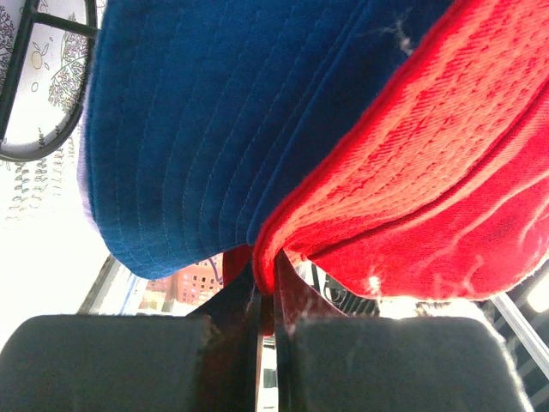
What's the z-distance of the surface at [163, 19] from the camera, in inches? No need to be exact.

4 in

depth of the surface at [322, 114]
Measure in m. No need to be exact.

0.10 m

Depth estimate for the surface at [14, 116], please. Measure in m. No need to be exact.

0.16 m

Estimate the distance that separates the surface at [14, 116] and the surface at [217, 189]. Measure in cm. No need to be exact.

12 cm

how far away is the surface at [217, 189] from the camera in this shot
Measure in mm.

120 mm

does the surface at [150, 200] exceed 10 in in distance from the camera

no

